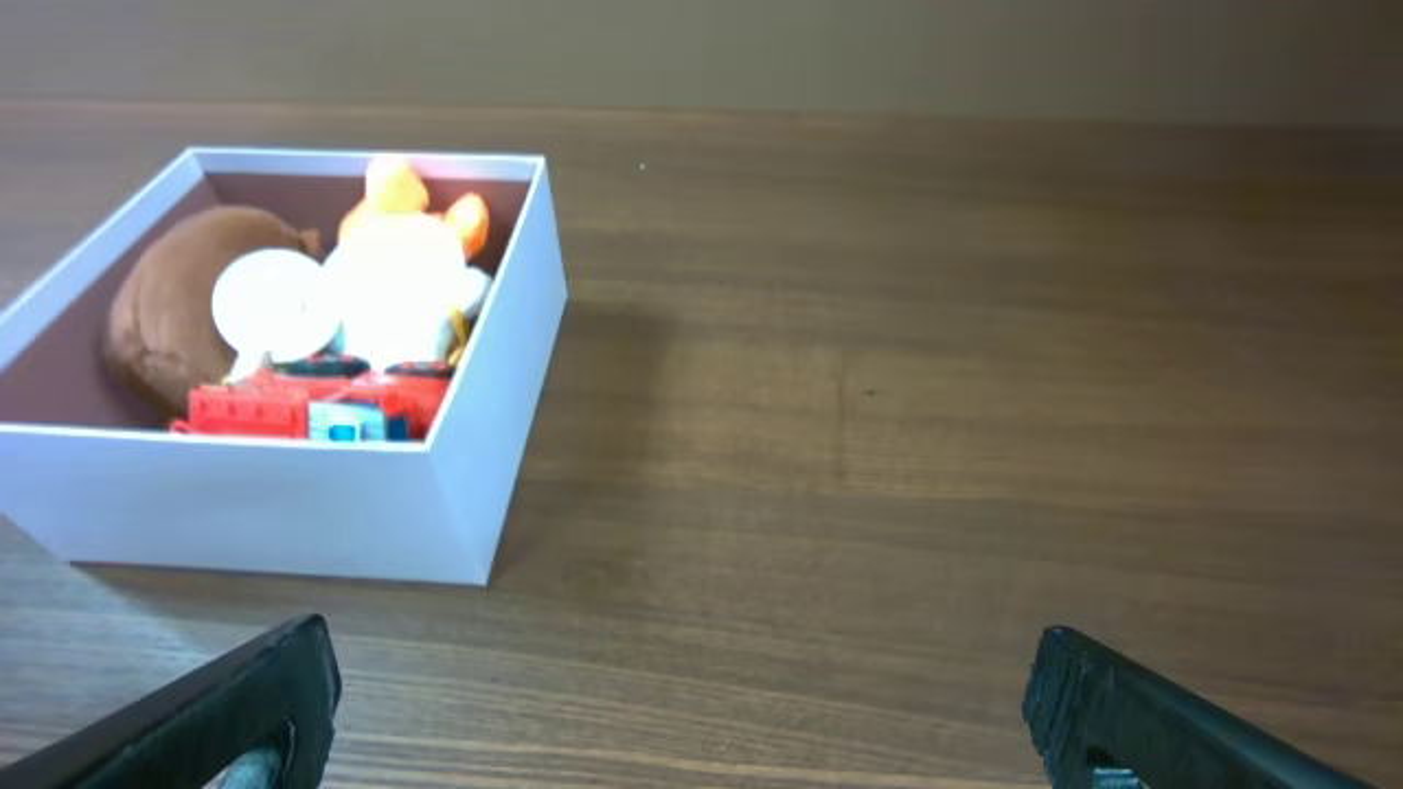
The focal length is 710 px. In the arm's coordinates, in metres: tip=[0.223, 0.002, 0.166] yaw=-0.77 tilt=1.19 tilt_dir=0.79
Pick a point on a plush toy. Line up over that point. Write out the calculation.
Plush toy: pixel (167, 353)
Where the gripper would land: below the image
Offset right in the image ≈ -0.224 m
Offset up in the image ≈ 0.177 m
Image right, in the arm's axes = (cos(yaw), sin(yaw)) = (cos(-0.77), sin(-0.77)) = (0.718, -0.696)
Image up, in the arm's axes = (-sin(yaw), cos(yaw)) = (0.696, 0.718)
Move = offset right · image right + offset up · image up = -0.224 · (0.718, -0.696) + 0.177 · (0.696, 0.718) = (-0.038, 0.283) m
New position = tip + move = (0.223, 0.002) + (-0.038, 0.283) = (0.185, 0.285) m
Length of the move = √((-0.038)² + 0.283²) = 0.286 m
Lined up before moving (within 0.02 m)? 0.286 ≥ 0.02, so no
